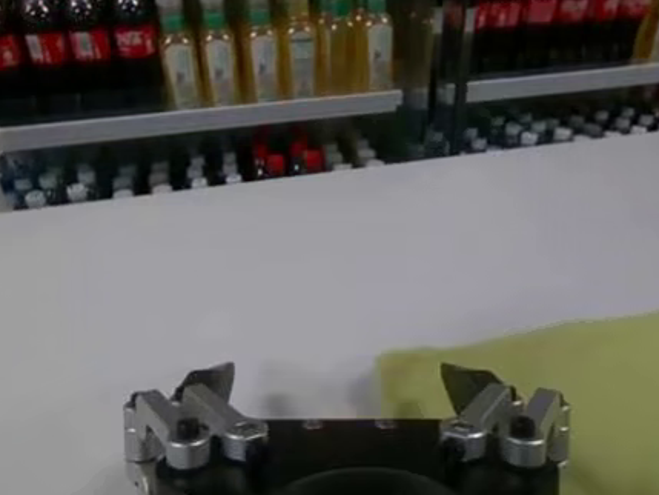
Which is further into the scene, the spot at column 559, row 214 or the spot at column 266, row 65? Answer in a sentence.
Measured from the camera, the farther of the spot at column 559, row 214 and the spot at column 266, row 65 is the spot at column 266, row 65.
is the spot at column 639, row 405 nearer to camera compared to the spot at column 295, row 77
Yes
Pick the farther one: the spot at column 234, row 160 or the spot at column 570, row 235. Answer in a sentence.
Of the pair the spot at column 234, row 160 and the spot at column 570, row 235, the one farther out is the spot at column 234, row 160.
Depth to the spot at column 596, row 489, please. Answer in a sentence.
The spot at column 596, row 489 has a depth from the camera of 19.7 cm.
